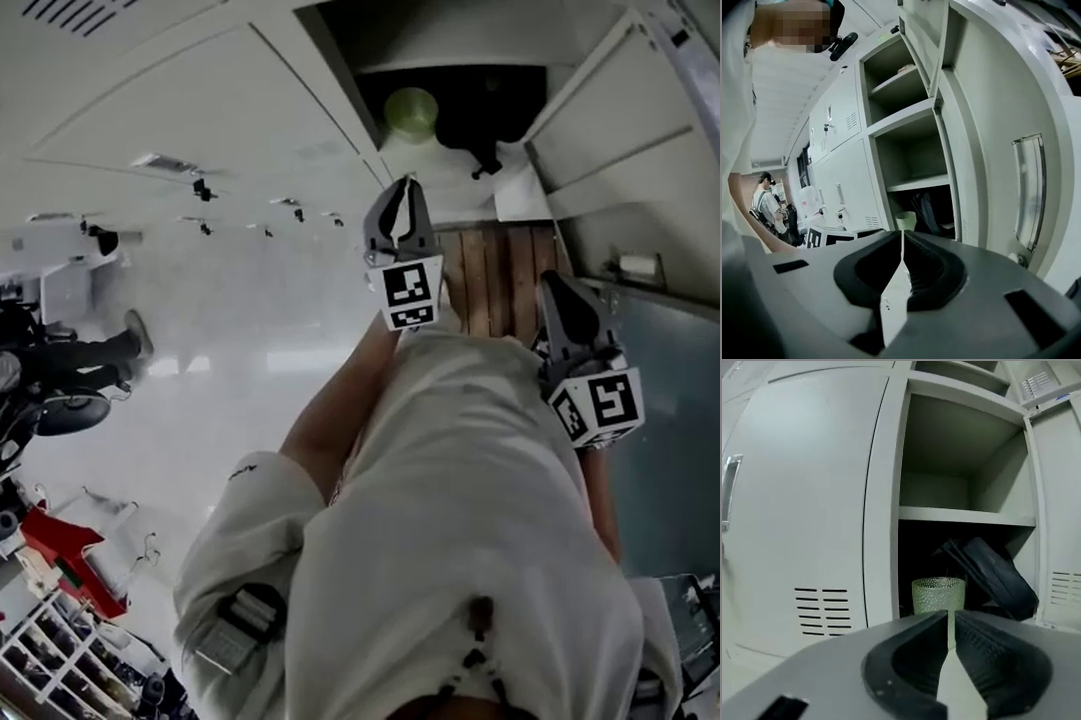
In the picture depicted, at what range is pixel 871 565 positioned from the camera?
17.0cm

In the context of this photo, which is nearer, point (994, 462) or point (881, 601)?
point (881, 601)

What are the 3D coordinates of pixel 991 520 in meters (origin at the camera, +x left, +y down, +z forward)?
(-0.157, -0.036, 0.230)

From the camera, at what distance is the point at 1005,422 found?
0.216 m

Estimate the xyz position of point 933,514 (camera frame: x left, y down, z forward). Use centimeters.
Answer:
(-4.8, -4.1, 22.9)

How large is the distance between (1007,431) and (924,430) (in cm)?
20.4

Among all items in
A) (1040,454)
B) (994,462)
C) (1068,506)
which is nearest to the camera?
(1068,506)

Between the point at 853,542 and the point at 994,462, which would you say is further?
the point at 994,462

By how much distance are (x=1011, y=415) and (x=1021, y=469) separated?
5.17 inches

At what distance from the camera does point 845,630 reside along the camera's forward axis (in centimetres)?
16.6

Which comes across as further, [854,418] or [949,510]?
[949,510]

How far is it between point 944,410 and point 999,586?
344 mm

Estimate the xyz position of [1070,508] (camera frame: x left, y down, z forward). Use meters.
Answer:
(-0.257, -0.052, 0.136)

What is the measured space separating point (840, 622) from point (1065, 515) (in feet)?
1.168

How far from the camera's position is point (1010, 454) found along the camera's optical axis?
294 millimetres

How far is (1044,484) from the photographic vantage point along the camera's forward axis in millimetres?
177

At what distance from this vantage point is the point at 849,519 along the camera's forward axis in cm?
16.9

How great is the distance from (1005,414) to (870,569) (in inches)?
14.27

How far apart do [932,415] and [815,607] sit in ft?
1.267

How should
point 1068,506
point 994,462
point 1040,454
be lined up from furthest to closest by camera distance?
point 994,462 → point 1040,454 → point 1068,506

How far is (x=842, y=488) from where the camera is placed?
0.170 metres

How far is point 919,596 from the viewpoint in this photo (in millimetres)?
187

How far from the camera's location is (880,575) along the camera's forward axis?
170 mm
